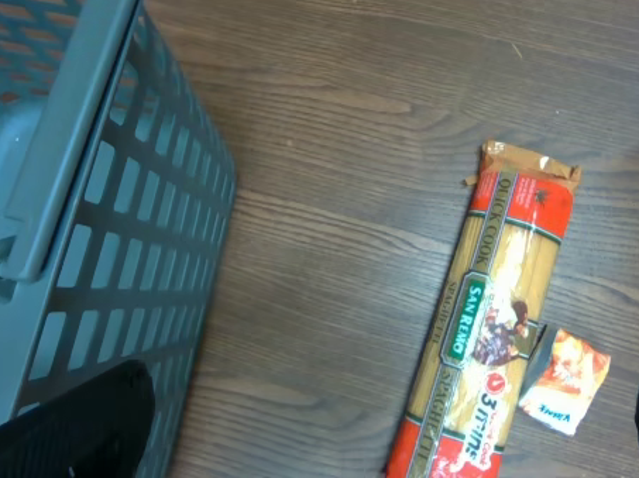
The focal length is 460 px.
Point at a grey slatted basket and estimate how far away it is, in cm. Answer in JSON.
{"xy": [86, 169], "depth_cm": 16.2}
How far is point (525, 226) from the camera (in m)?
0.39
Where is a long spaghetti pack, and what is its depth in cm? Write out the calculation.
Position in the image: (481, 339)
Edge pixels: (438, 307), (536, 337)
Size in the image = √((536 − 438)² + (337 − 307)²) = 102 px
Real size ≈ 8.5 cm
Depth = focal length × real size ÷ size in the image = 460 × 8.5 ÷ 102 = 38.3 cm
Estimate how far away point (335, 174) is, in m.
0.43
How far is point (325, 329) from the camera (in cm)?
40.6
